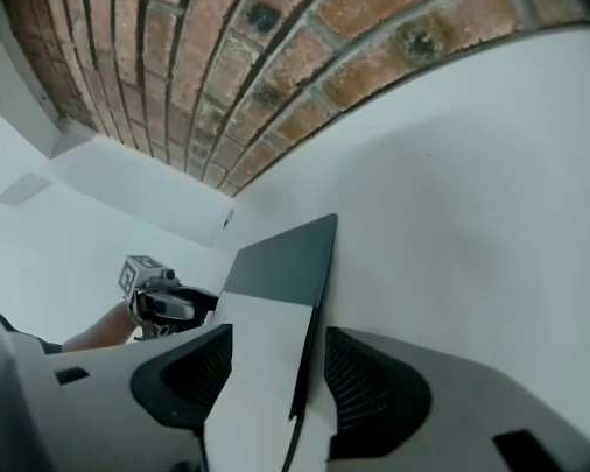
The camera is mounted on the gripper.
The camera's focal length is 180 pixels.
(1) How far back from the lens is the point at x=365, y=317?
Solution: About 10.1 cm.
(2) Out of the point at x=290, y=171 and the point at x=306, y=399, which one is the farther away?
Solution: The point at x=290, y=171.
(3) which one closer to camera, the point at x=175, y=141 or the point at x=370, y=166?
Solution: The point at x=370, y=166.
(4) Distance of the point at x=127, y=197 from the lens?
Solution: About 40.4 cm.
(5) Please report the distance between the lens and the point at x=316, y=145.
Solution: About 24.0 cm.
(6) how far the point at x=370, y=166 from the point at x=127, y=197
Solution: About 63.9 cm.
